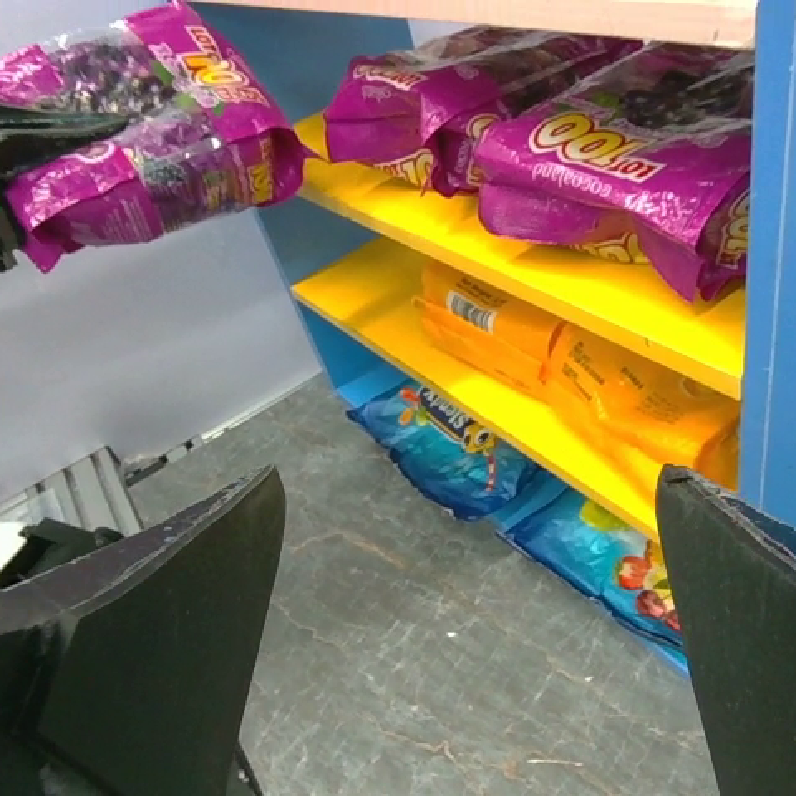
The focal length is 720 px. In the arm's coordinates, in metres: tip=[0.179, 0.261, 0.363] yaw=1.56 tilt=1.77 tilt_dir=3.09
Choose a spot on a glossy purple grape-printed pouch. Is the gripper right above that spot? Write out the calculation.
Glossy purple grape-printed pouch: at (418, 103)
Going straight down, the gripper lands: below the picture
Offset right in the picture ≈ -0.028 m
Offset up in the picture ≈ 0.279 m
Picture right, in the arm's axes = (cos(yaw), sin(yaw)) = (cos(1.56), sin(1.56)) = (0.011, 1.000)
Picture up, in the arm's axes = (-sin(yaw), cos(yaw)) = (-1.000, 0.011)
Move = offset right · picture right + offset up · picture up = -0.028 · (0.011, 1.000) + 0.279 · (-1.000, 0.011) = (-0.279, -0.025) m
Target = tip + move = (0.179, 0.261) + (-0.279, -0.025) = (-0.100, 0.236) m
Length of the move = √((-0.279)² + (-0.025)²) = 0.280 m
Lined up (within 0.02 m)? 0.280 ≥ 0.02, so no
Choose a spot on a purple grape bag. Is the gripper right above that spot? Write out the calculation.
Purple grape bag: at (617, 166)
Going straight down, the gripper lands: below the picture
Offset right in the picture ≈ 0.058 m
Offset up in the picture ≈ 0.177 m
Picture right, in the arm's axes = (cos(yaw), sin(yaw)) = (cos(1.56), sin(1.56)) = (0.011, 1.000)
Picture up, in the arm's axes = (-sin(yaw), cos(yaw)) = (-1.000, 0.011)
Move = offset right · picture right + offset up · picture up = 0.058 · (0.011, 1.000) + 0.177 · (-1.000, 0.011) = (-0.176, 0.060) m
Target = tip + move = (0.179, 0.261) + (-0.176, 0.060) = (0.003, 0.321) m
Length of the move = √((-0.176)² + 0.060²) = 0.186 m
Lined up (within 0.02 m)? 0.186 ≥ 0.02, so no
